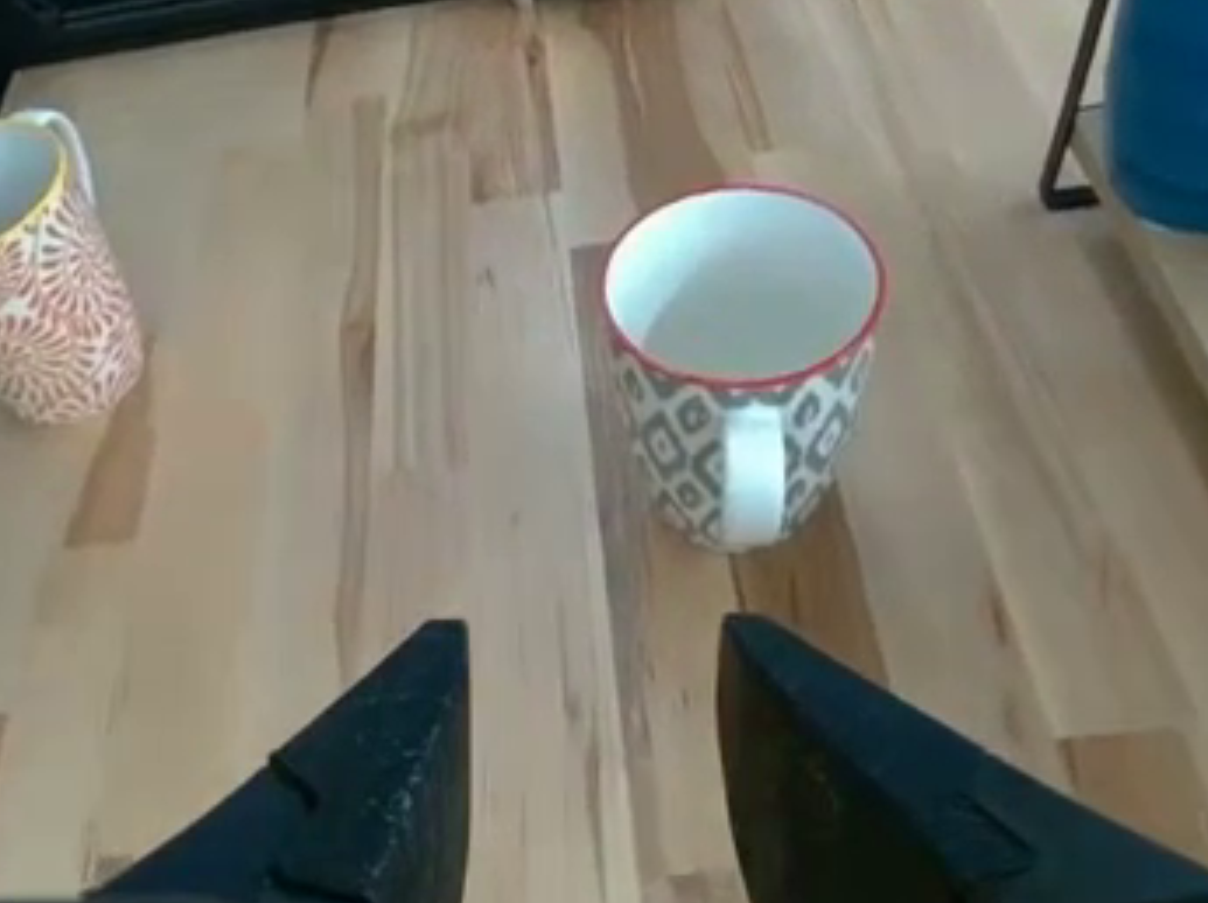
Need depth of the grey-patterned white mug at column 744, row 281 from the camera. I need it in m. Approximately 0.375 m.
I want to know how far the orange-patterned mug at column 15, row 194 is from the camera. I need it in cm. Approximately 45.5 cm.
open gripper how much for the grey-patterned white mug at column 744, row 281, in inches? Approximately 2.8 in.
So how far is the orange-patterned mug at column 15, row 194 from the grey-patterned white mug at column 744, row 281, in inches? Approximately 11.4 in.
